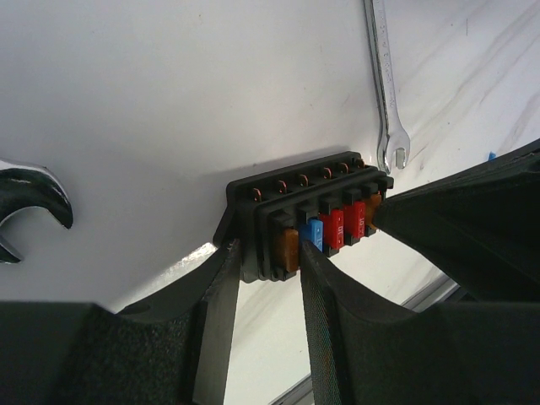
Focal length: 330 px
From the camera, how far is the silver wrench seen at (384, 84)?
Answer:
21.3cm
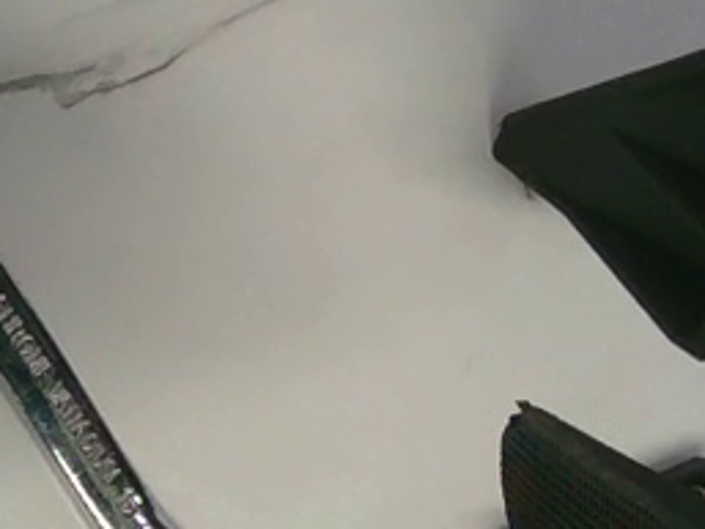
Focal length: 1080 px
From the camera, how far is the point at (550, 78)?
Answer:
30.2cm
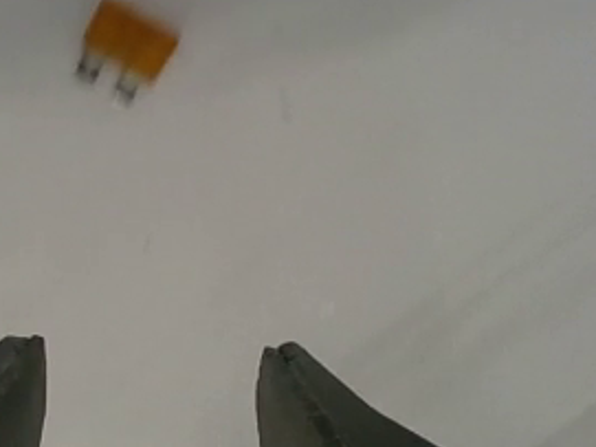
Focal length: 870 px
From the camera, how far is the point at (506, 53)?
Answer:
20.7cm
